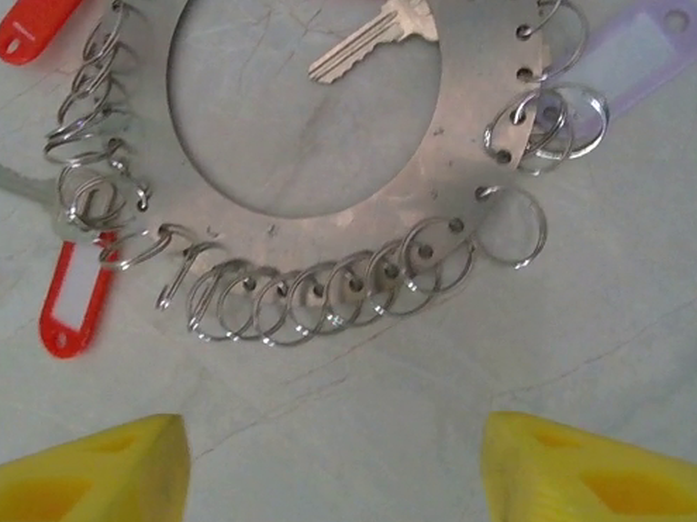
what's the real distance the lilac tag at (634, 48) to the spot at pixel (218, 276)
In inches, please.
My estimate is 5.4 inches.
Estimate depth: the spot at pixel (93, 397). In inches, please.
It's 7.5 inches away.
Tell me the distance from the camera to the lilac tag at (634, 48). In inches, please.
Somewhere near 5.9 inches.
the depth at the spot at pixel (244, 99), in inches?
About 6.8 inches from the camera.
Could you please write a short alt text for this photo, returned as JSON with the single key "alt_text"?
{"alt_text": "A flat metal ring hung with many small split rings, some holding coloured tags, on a pale marbled surface."}
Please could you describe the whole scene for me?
A flat silver metal ring with small split rings threaded through holes around its edge lies on a pale, veined surface. Red and lilac plastic tags are around it, and a metal key is visible within the ring's opening. Two yellow gripper fingers reach in from the bottom corners of the view.
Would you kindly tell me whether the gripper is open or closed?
The gripper is open, with a wide gap between its two jaws.
